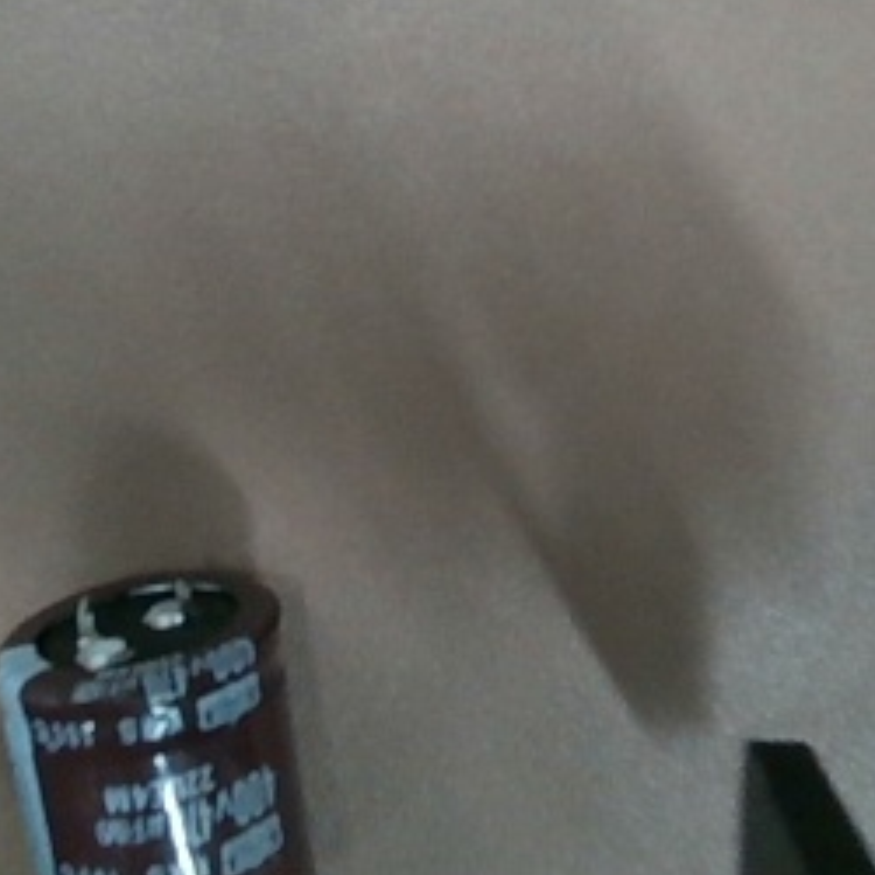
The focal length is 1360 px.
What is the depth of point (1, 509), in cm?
15.7
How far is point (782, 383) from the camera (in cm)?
15.5
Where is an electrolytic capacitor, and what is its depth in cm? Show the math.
Position in the image: (173, 820)
Edge pixels: (33, 850), (304, 812)
Span in pixels = √((304 − 33)² + (850 − 812)²) = 274 px
True span ≈ 2.8 cm
Depth = focal length × true span / span in pixels = 1360 × 2.8 / 274 = 13.9 cm
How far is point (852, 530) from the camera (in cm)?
15.9
